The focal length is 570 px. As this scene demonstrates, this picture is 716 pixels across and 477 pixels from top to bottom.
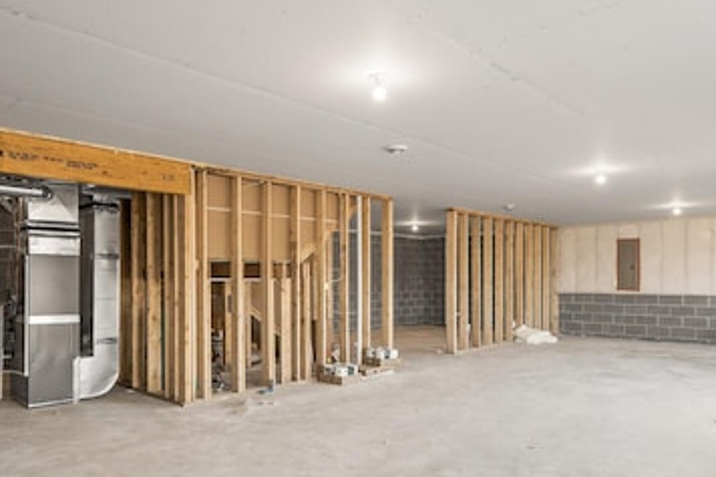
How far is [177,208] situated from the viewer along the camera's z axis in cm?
559

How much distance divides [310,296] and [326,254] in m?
0.54

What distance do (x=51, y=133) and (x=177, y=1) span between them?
2.58 m

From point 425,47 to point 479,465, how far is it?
2.43 m

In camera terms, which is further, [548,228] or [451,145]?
[548,228]

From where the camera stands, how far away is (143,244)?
240 inches

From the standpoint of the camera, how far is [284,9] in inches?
99.6

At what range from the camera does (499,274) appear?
1019cm

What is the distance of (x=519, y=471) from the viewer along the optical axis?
10.7 feet

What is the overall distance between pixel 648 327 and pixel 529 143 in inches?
286

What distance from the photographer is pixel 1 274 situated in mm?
7205

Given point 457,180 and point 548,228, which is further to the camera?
point 548,228

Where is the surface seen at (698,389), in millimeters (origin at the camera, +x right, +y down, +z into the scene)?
(3544, 1588, 5779)

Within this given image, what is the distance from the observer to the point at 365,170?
5994 mm

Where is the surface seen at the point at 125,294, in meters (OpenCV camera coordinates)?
(-2.60, 0.66, 6.31)

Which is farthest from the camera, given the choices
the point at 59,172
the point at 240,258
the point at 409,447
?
the point at 240,258

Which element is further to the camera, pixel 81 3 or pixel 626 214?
pixel 626 214

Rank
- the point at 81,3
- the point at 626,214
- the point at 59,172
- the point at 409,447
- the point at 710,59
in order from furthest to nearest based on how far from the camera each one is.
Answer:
the point at 626,214 → the point at 59,172 → the point at 409,447 → the point at 710,59 → the point at 81,3

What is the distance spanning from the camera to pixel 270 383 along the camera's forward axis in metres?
5.76

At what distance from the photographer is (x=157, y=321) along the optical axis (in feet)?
18.9

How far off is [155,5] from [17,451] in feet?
10.0

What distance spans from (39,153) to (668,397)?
19.6ft

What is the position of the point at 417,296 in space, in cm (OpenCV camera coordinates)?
(146, 150, 1393)
